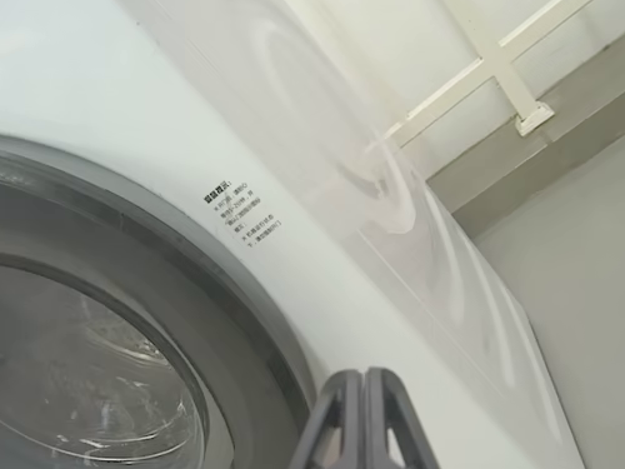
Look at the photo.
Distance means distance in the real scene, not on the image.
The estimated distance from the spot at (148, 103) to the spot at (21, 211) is 105 mm.
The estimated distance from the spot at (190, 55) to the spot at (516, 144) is 1007 mm.
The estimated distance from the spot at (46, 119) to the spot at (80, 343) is 213 mm.
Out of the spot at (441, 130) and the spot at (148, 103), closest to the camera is the spot at (148, 103).
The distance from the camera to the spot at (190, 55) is 416 mm.
